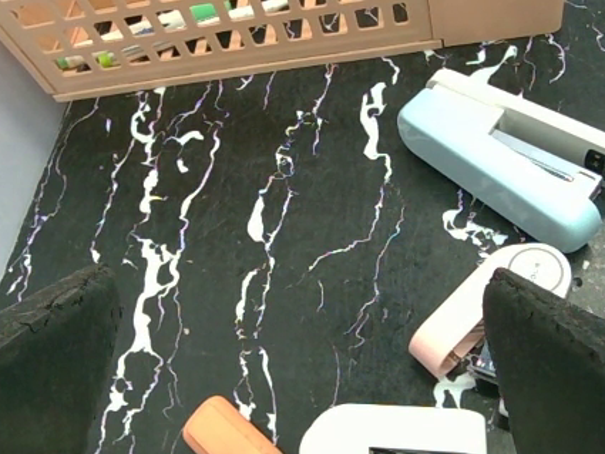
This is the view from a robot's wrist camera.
the on-screen vertical direction for getting the blue stapler at (531, 160) to the white stapler at (419, 441) is down
In the image, the white stapler at (419, 441) is, relative to the blue stapler at (531, 160), on the left.
